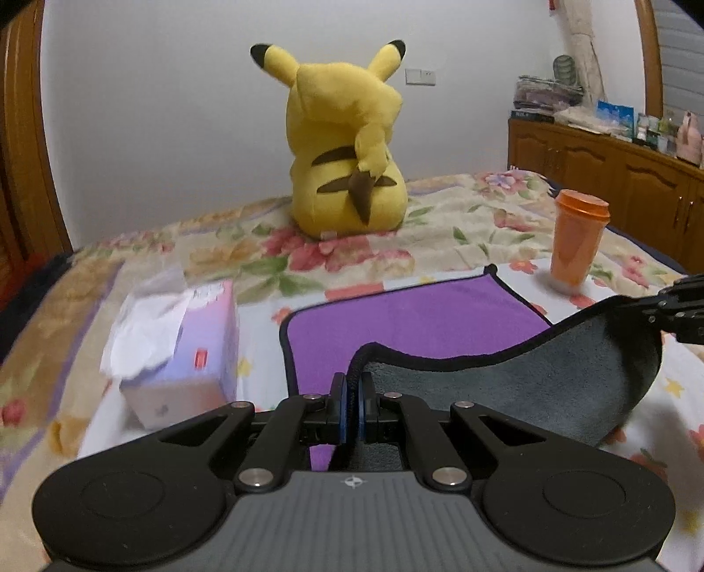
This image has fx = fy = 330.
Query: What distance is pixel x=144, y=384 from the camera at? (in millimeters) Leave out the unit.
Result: 210
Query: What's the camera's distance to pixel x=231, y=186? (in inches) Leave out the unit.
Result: 56.5
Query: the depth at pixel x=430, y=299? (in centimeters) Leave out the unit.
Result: 39.2
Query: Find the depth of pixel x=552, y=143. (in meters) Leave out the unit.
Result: 1.336
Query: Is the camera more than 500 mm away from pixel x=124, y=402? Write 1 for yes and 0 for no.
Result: 0
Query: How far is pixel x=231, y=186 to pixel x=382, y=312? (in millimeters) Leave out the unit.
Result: 1364
